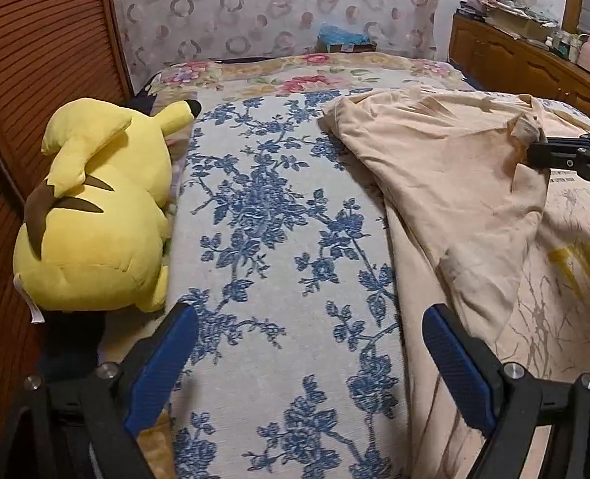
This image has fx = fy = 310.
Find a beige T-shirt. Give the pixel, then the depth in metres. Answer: (453, 171), 0.222 metres
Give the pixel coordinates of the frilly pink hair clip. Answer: frilly pink hair clip not found
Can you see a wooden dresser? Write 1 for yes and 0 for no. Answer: 1
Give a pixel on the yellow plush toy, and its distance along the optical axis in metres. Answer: (101, 211), 0.336 metres
